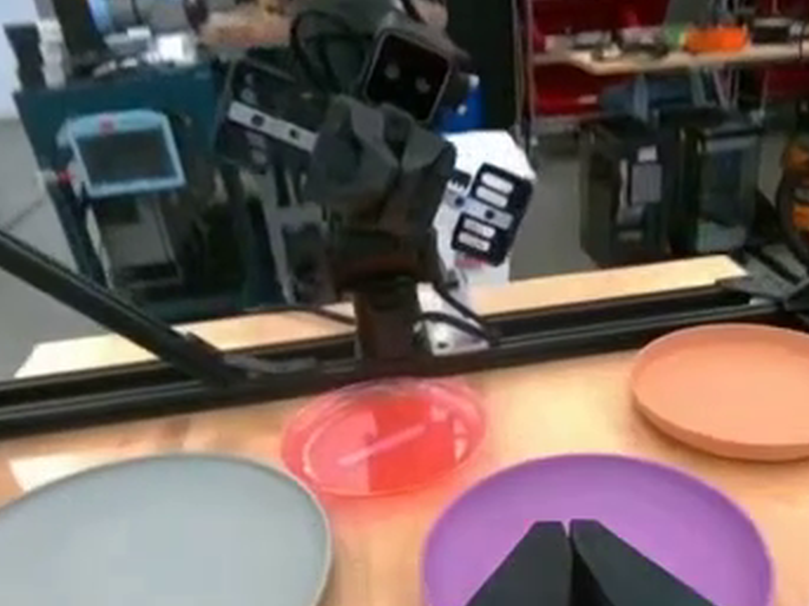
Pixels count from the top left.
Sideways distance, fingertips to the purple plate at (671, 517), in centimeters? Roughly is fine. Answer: right by 10cm
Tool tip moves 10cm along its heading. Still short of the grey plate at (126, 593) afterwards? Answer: yes
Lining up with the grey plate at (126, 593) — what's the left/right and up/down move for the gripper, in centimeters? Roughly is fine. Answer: left by 22cm and down by 20cm
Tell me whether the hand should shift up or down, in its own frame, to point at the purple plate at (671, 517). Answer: down
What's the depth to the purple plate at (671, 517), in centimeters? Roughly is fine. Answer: 46cm
